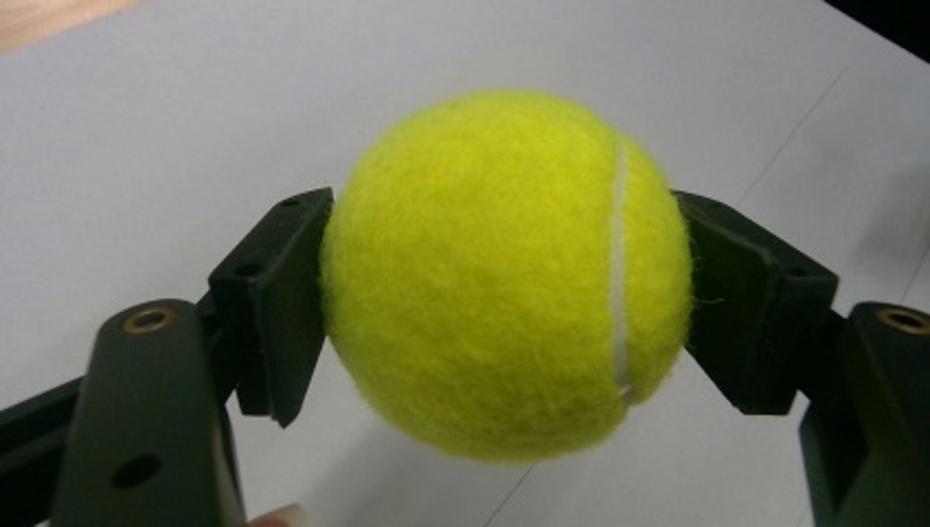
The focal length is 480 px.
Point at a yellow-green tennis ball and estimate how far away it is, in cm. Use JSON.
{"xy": [507, 258], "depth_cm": 7.2}
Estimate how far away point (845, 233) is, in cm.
25.7
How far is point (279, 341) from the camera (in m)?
0.080
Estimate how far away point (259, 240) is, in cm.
8.6
